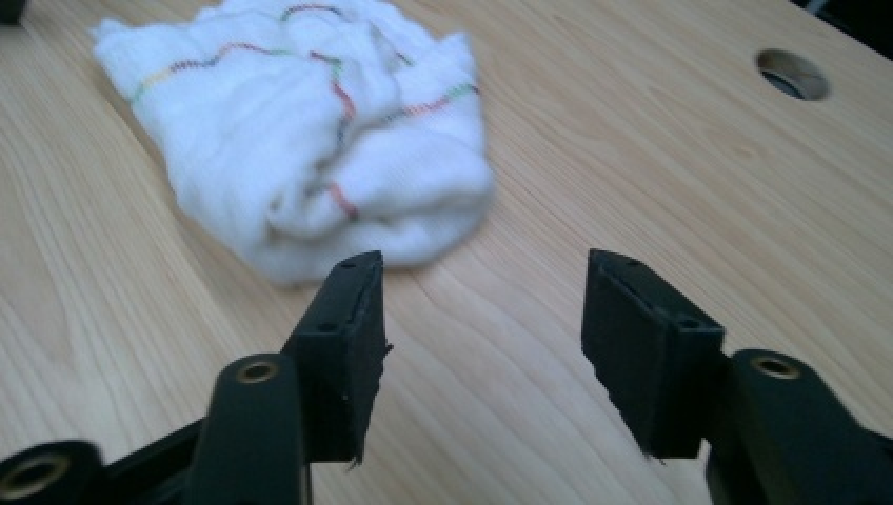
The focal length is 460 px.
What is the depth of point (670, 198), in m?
0.222
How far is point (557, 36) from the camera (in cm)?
27.5
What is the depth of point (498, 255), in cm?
19.1
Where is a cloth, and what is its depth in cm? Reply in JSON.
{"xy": [306, 127], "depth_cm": 16.2}
